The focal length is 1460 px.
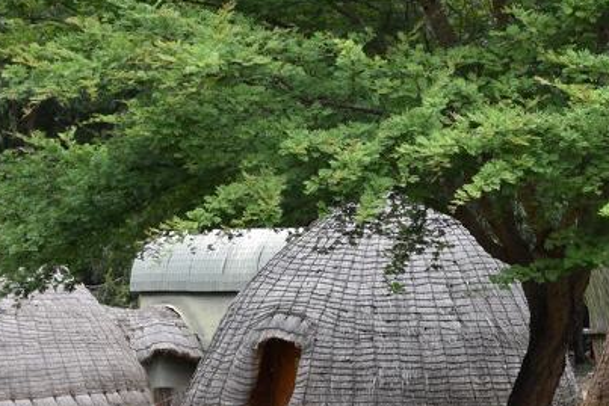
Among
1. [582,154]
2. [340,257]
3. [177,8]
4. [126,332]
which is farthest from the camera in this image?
[126,332]

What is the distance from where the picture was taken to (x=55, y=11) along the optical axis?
1552 centimetres

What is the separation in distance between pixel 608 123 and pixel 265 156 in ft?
9.59

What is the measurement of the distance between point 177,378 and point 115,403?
2471 millimetres

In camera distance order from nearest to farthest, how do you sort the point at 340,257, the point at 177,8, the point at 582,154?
1. the point at 582,154
2. the point at 177,8
3. the point at 340,257

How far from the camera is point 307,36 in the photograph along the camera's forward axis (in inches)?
592

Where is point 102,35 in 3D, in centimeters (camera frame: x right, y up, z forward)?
(-172, 143, 1280)

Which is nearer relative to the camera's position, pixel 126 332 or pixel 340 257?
pixel 340 257

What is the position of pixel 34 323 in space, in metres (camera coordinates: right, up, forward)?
(-5.36, -2.42, 29.63)

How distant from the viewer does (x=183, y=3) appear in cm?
1475

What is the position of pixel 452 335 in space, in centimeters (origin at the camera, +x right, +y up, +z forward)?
(254, -228, 2491)

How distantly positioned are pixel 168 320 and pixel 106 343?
2.61 m

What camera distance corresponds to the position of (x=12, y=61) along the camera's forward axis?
13954 millimetres

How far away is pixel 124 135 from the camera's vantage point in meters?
13.6

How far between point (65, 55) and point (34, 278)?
4.49 meters

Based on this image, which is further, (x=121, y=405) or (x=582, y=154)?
(x=121, y=405)

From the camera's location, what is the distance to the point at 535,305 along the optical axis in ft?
52.9

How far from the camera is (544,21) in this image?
12708 mm

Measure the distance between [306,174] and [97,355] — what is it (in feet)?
59.8

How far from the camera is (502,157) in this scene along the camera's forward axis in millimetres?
11659

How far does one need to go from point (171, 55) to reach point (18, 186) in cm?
366

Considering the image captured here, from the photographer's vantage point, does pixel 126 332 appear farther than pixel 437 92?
Yes

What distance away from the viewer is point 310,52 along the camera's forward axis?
42.7ft
